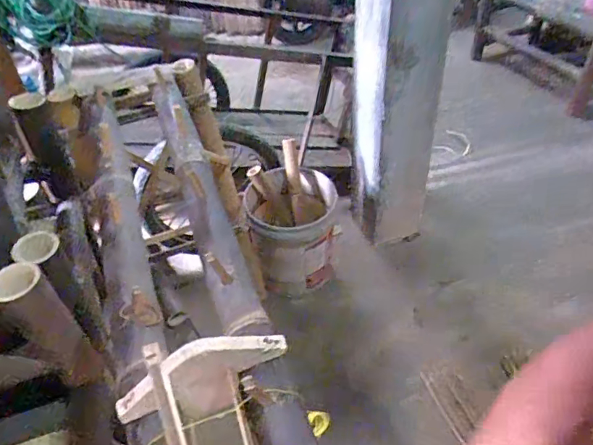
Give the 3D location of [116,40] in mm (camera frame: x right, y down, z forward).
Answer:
(-539, -545, 1446)

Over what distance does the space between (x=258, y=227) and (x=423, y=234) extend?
824 millimetres

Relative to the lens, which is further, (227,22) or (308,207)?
(227,22)

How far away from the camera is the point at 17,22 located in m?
1.252

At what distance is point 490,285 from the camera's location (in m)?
1.736

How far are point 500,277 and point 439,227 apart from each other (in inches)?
15.37

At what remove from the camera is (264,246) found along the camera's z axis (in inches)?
61.92

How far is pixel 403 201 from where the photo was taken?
2014 mm

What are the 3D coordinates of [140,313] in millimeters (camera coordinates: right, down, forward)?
(-203, 118, 625)

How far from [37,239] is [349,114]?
1.619 m

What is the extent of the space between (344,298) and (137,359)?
121.2 centimetres

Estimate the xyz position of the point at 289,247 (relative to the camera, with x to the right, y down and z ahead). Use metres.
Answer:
(-0.024, 0.082, 1.586)

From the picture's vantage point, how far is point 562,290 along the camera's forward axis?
171.5cm

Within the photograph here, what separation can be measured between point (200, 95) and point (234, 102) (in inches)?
70.34

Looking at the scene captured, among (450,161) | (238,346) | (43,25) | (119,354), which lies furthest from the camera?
(450,161)

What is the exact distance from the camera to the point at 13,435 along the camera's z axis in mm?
899

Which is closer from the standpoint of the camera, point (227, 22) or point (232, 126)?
point (232, 126)

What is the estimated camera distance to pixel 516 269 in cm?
173.5

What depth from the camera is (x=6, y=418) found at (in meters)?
0.896

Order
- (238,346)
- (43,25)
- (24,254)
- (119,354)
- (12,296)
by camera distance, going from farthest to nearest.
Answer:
(43,25), (24,254), (12,296), (119,354), (238,346)

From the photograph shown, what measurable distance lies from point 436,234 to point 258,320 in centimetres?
159.0

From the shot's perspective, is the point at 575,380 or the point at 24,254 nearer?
the point at 575,380

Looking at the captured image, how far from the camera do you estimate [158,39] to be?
4.751 ft
